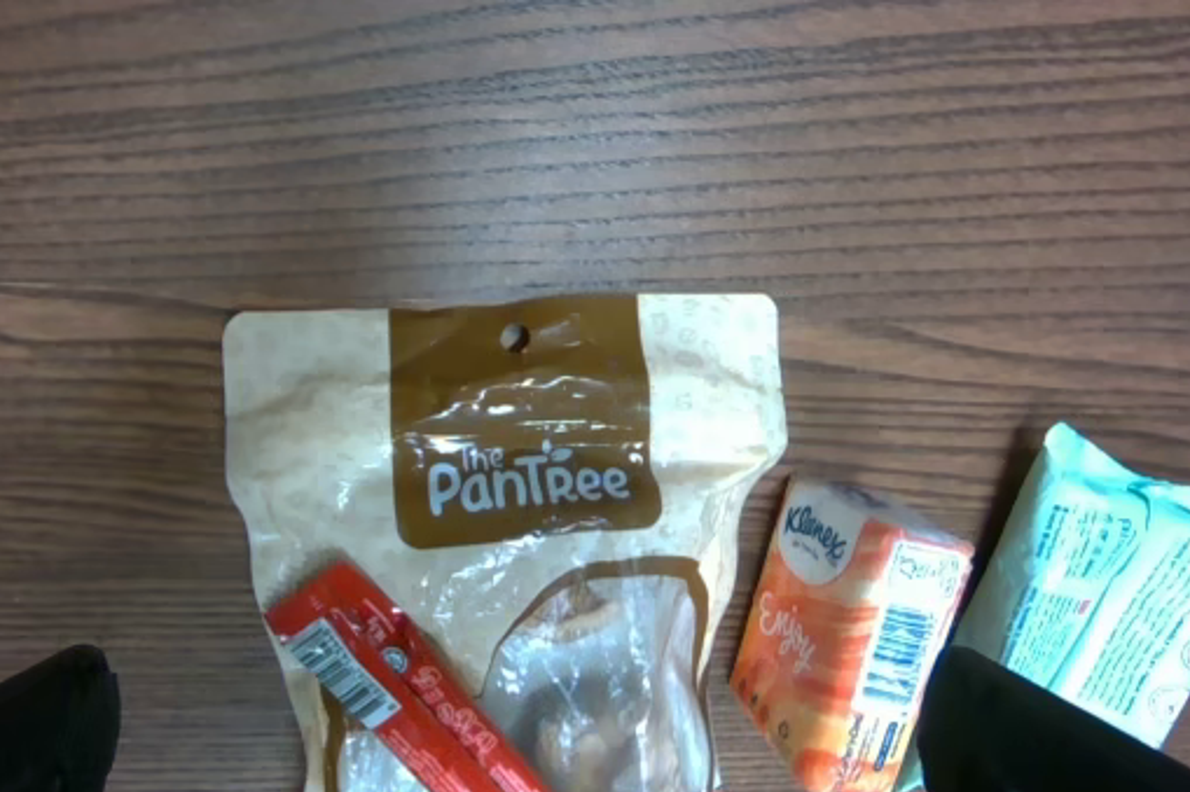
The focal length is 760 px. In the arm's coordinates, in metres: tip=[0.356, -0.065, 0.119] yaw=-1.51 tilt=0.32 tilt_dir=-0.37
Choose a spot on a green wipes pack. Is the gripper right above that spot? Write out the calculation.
Green wipes pack: pixel (1099, 610)
Where the gripper would land: (451, 485)
Gap right in the picture ≈ 0.199 m
Gap up in the picture ≈ -0.045 m
Picture right, in the arm's axes = (cos(yaw), sin(yaw)) = (cos(-1.51), sin(-1.51)) = (0.061, -0.998)
Picture up, in the arm's axes = (-sin(yaw), cos(yaw)) = (0.998, 0.061)
Move = gap right × picture right + gap up × picture up = 0.199 × (0.061, -0.998) + (-0.045) × (0.998, 0.061) = (-0.033, -0.201) m
Goal = tip + move = (0.356, -0.065) + (-0.033, -0.201) = (0.323, -0.266) m
Length of the move = √((-0.033)² + (-0.201)²) = 0.204 m
Lined up (within 0.02 m)? 0.204 ≥ 0.02, so no
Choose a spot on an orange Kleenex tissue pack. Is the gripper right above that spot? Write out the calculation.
Orange Kleenex tissue pack: pixel (866, 568)
Where the gripper would land: (451, 485)
Gap right in the picture ≈ 0.103 m
Gap up in the picture ≈ -0.018 m
Picture right, in the arm's axes = (cos(yaw), sin(yaw)) = (cos(-1.51), sin(-1.51)) = (0.061, -0.998)
Picture up, in the arm's axes = (-sin(yaw), cos(yaw)) = (0.998, 0.061)
Move = gap right × picture right + gap up × picture up = 0.103 × (0.061, -0.998) + (-0.018) × (0.998, 0.061) = (-0.012, -0.104) m
Goal = tip + move = (0.356, -0.065) + (-0.012, -0.104) = (0.344, -0.169) m
Length of the move = √((-0.012)² + (-0.104)²) = 0.105 m
Lined up (within 0.02 m)? 0.105 ≥ 0.02, so no
